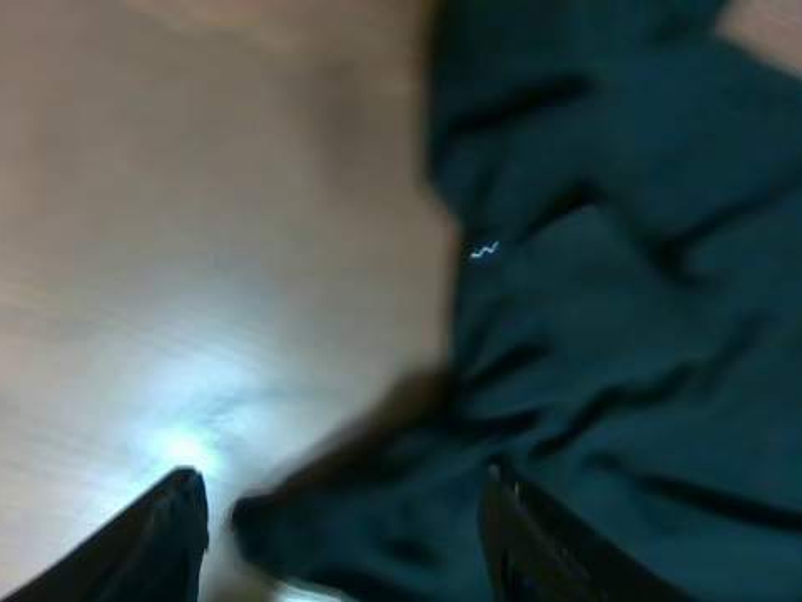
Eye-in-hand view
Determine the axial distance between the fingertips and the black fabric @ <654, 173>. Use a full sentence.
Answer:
The forward distance from the fingertips along the gripper's pointing direction to the black fabric @ <654, 173> is 10.5 in.
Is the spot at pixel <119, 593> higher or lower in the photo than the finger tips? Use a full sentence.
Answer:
In the photo, the spot at pixel <119, 593> appears lower than the finger tips.
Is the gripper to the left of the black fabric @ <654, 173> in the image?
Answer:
yes
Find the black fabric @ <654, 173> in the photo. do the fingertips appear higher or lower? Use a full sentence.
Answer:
The fingertips are lower in the photo.
